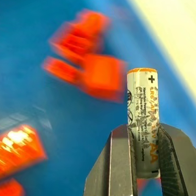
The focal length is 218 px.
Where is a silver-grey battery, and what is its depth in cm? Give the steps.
Pixel: (142, 121)
Edges: (141, 67), (145, 178)
Span in pixels = sqrt((145 - 141)^2 + (178 - 67)^2) = 111 px
Real span ≈ 4.7 cm
Depth = focal length * real span / span in pixels = 218 * 4.7 / 111 = 9.2 cm
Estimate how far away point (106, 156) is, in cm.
7.3
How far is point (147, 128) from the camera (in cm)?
9.2
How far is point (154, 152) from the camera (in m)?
0.091
